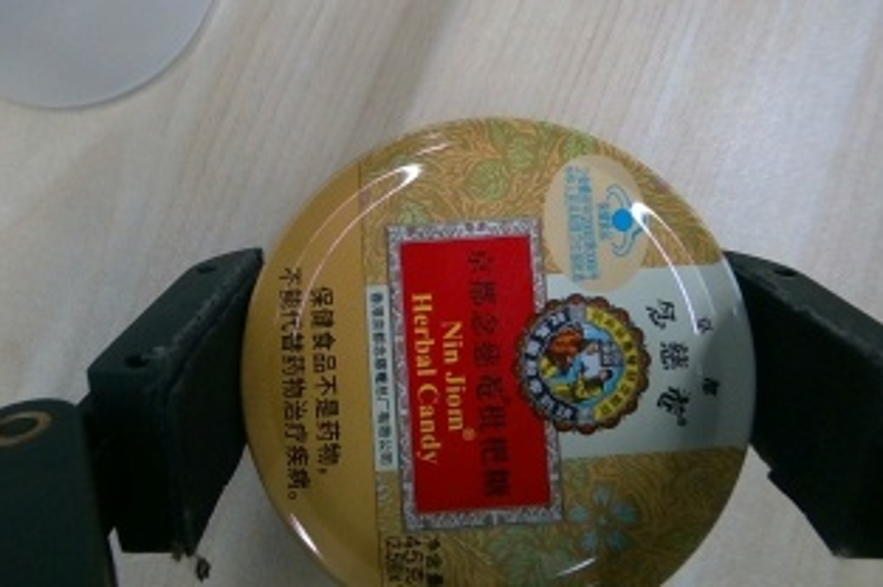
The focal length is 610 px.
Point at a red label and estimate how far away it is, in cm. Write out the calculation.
Location: (478, 441)
Opposite edges: (464, 240), (483, 510)
Size in pixels = √((483 − 464)² + (510 − 240)²) = 271 px
Real size ≈ 3.4 cm
Distance = focal length × real size ÷ size in pixels = 610 × 3.4 ÷ 271 = 7.7 cm
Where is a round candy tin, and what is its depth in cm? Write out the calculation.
Location: (500, 371)
Opposite edges: (246, 351), (751, 351)
Size in pixels = 751 − 246 = 505 px
Real size ≈ 6.6 cm
Distance = focal length × real size ÷ size in pixels = 610 × 6.6 ÷ 505 = 8.0 cm
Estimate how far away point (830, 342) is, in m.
0.072
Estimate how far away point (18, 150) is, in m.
0.117
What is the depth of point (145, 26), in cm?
12.0
